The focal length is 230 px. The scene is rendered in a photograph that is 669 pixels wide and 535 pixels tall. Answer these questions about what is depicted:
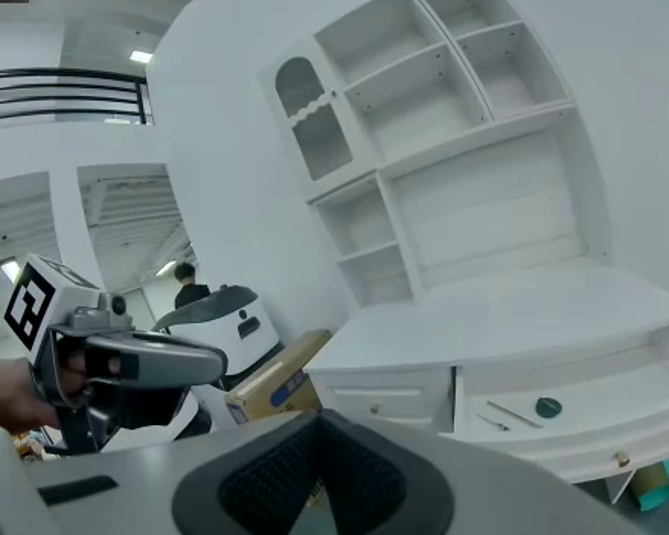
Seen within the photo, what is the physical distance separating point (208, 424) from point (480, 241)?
1.36 meters

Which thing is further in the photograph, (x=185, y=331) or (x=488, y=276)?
(x=185, y=331)

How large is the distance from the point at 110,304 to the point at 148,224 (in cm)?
400.1

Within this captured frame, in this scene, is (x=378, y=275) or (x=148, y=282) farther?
(x=148, y=282)

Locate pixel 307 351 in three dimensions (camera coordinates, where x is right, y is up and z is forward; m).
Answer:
(-0.129, -0.398, 1.041)

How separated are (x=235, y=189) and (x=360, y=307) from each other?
1.10 m

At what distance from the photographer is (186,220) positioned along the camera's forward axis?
175.1 centimetres

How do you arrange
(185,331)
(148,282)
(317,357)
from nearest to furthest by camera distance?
(317,357) → (185,331) → (148,282)

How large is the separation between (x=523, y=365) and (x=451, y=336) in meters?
0.18

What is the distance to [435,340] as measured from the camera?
54.5 centimetres

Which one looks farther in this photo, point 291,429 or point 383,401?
point 383,401

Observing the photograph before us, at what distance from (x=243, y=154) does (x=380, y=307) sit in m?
1.21

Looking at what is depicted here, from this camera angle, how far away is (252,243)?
144.3 centimetres

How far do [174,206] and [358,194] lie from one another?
317.7 cm

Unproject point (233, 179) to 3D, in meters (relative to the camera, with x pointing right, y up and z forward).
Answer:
(-0.646, 0.592, 1.400)

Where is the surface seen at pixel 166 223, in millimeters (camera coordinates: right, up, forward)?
(-2807, 820, 3349)

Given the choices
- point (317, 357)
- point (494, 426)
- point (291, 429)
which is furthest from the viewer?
point (317, 357)

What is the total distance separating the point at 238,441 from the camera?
0.06m

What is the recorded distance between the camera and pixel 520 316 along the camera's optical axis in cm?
49.3

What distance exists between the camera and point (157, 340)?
0.17 m

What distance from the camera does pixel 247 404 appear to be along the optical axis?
0.70 meters

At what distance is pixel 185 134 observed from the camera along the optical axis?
1548 mm

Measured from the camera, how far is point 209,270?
68.45 inches
